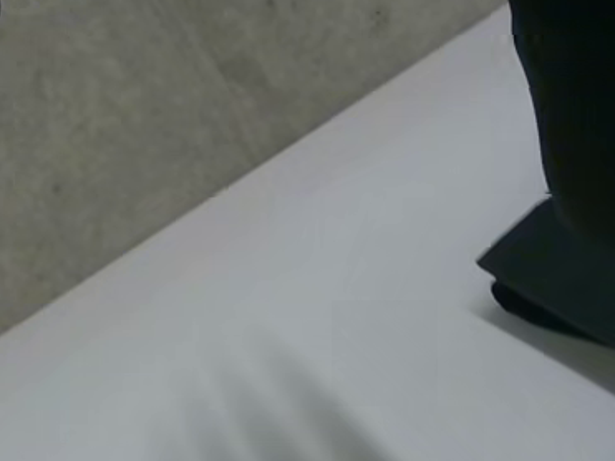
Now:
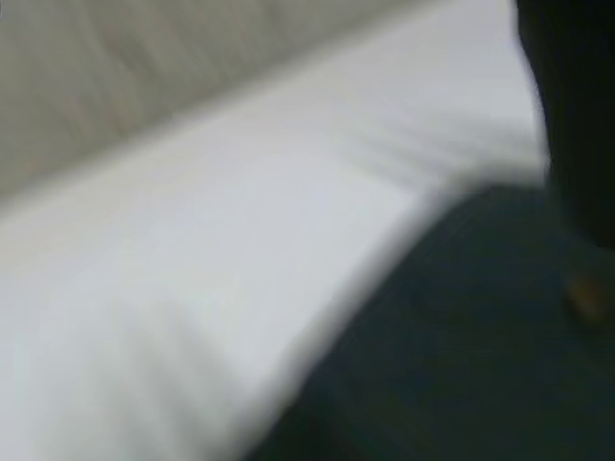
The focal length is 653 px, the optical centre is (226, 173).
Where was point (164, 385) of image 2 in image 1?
[334, 357]
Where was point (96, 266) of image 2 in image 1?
[246, 269]
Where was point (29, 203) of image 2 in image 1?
[171, 230]
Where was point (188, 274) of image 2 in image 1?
[339, 261]
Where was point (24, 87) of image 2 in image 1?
[155, 121]
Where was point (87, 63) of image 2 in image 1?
[210, 92]
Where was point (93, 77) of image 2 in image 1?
[218, 104]
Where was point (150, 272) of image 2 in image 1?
[300, 266]
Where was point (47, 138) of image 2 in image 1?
[181, 168]
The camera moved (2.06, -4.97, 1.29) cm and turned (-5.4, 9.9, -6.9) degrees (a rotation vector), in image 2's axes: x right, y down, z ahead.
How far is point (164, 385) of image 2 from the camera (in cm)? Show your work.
In image 1: (334, 357)
Lens distortion: small
Without the rotation = (334, 357) rotated by (5.4, -9.9, 6.9) degrees = (201, 295)
Shift in y = 295 - 385 = -90 px
Pixels from centre = 295 - 173 = 122 px
Depth = (focal length × move down - pixels from centre × move ahead) / shift = (653 × (-4.97) - 122 × 1.29) / (-90) = (-3245.41 - 157.38) / (-90) = -3402.79 / (-90) = 37.8 cm
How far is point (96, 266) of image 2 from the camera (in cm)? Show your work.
In image 1: (246, 269)
Lens distortion: small
Without the rotation = (246, 269) rotated by (5.4, -9.9, 6.9) degrees = (125, 202)
Shift in y = 202 - 266 = -64 px
Pixels from centre = 202 - 173 = 29 px
Depth = (focal length × move down - pixels from centre × move ahead) / shift = (653 × (-4.97) - 29 × 1.29) / (-64) = (-3245.41 - 37.41) / (-64) = -3282.82 / (-64) = 51.3 cm
